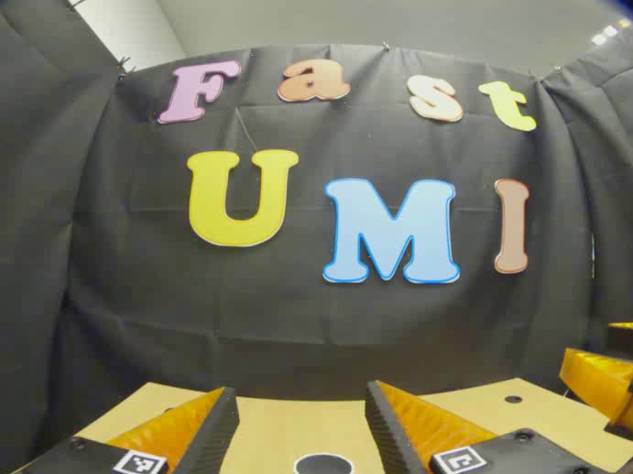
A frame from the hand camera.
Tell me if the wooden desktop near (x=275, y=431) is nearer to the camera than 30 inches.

Yes

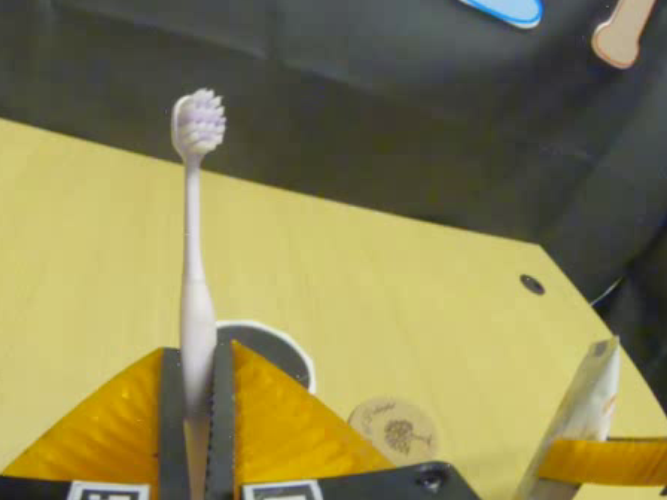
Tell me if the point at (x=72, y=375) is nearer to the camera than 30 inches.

Yes

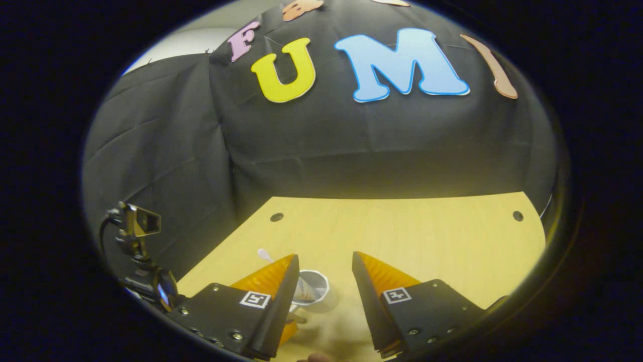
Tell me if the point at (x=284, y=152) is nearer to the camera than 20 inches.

No

